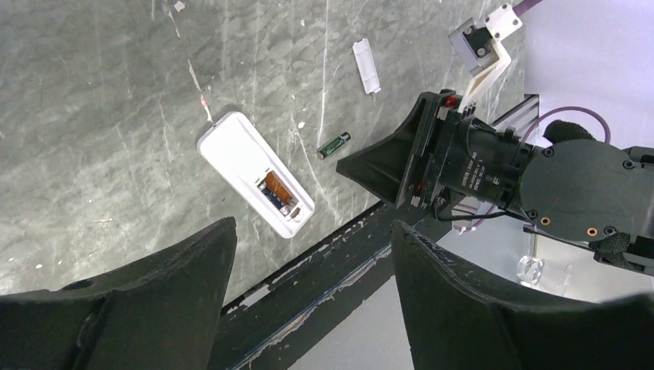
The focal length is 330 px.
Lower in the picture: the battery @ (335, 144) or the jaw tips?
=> The jaw tips.
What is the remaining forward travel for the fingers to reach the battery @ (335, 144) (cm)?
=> 17.8
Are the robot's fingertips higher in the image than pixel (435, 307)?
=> Yes.
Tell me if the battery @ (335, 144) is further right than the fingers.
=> Yes.
